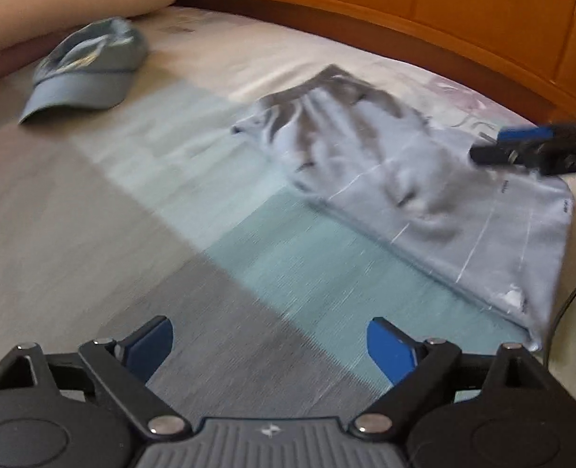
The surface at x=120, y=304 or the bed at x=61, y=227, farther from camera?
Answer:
The bed at x=61, y=227
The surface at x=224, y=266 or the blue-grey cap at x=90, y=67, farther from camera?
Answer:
The blue-grey cap at x=90, y=67
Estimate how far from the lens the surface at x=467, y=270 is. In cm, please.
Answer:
Roughly 21.8 cm
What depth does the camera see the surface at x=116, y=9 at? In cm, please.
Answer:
Roughly 55.2 cm
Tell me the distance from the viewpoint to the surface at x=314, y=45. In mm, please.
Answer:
Roughly 523 mm
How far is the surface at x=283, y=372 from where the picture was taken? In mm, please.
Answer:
Roughly 177 mm
